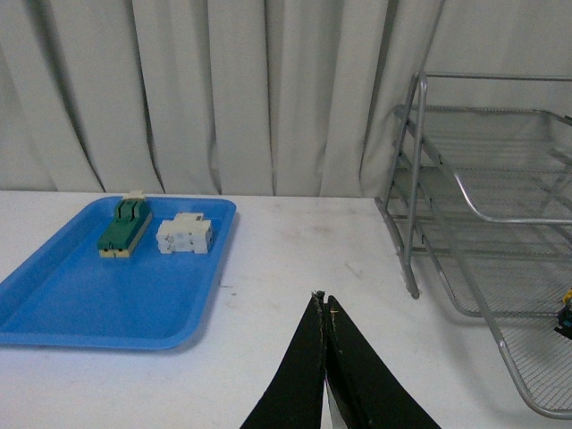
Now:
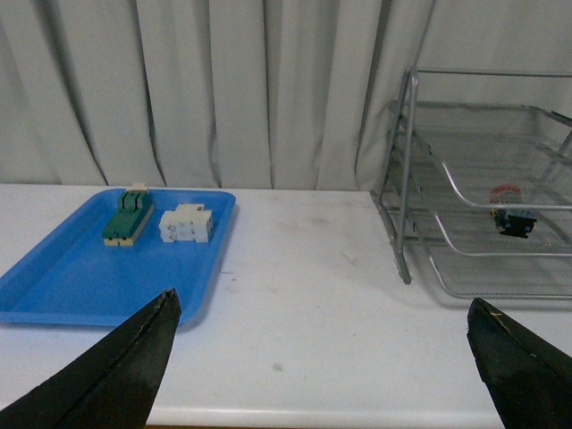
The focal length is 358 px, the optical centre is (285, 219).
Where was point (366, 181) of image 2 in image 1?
[371, 188]
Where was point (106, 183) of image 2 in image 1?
[103, 190]
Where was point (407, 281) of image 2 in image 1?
[416, 296]
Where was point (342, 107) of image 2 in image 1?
[347, 112]
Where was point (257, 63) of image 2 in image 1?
[259, 67]
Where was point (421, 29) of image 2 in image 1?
[429, 31]
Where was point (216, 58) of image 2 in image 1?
[216, 61]
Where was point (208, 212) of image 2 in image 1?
[207, 221]
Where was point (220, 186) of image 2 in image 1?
[220, 193]
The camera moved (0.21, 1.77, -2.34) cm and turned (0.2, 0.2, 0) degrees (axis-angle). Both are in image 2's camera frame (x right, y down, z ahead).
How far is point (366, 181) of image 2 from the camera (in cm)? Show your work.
In image 1: (371, 188)
Lens distortion: small
With the camera's turn undone = (371, 188) rotated by (-0.2, -0.2, 0) degrees = (370, 189)
Parallax in y = 189 - 181 = 8 px, too small to triangulate
Estimated depth: about 74.3 cm
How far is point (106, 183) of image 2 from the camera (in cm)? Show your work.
In image 1: (103, 190)
Lens distortion: small
With the camera's turn undone = (103, 190) rotated by (-0.2, -0.2, 0) degrees = (101, 191)
Parallax in y = 191 - 183 = 8 px, too small to triangulate
Estimated depth: about 76.0 cm
